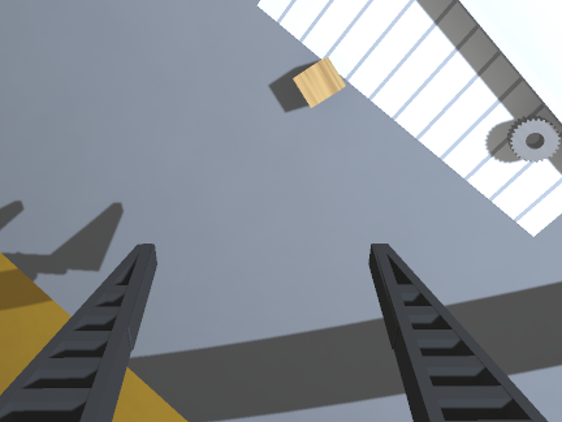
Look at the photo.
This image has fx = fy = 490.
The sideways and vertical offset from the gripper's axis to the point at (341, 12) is 6 centimetres to the right and 2 centimetres up.
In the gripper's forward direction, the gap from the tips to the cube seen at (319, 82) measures 21 centimetres.
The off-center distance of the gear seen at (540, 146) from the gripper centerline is 19 centimetres to the right.
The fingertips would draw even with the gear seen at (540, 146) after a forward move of 17 centimetres.
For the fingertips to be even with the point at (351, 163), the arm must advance 21 centimetres.
